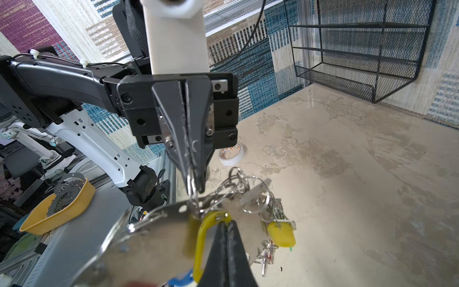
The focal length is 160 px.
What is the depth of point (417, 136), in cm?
38.4
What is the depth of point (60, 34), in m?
0.512
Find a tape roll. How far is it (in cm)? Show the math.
Location: (232, 155)
Edges: (220, 160), (244, 150)
Size in pixels = √((244 - 220)² + (160 - 150)²) = 26 px
Physical size ≈ 8.7 cm
Depth = focal length × physical size / size in pixels = 160 × 8.7 / 26 = 53.5 cm
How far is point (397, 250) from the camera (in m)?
0.260
